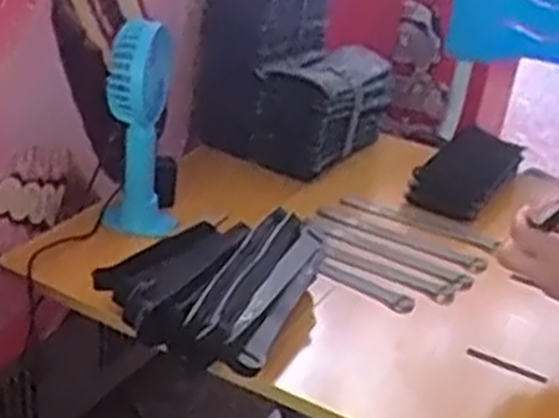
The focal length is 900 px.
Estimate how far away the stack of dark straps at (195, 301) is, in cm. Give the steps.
Edge pixels: (93, 272), (318, 272)
Real span ≈ 20.9 cm
Span in the image = 318 − 93 = 225 px
Distance from the camera = focal length × real span / span in the image = 900 × 20.9 / 225 = 83.6 cm
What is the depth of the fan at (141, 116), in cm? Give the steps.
Edge pixels: (141, 17), (140, 236)
Real span ≈ 22.8 cm
Span in the image = √((141 − 140)² + (236 − 17)²) = 219 px
Distance from the camera = focal length × real span / span in the image = 900 × 22.8 / 219 = 93.7 cm
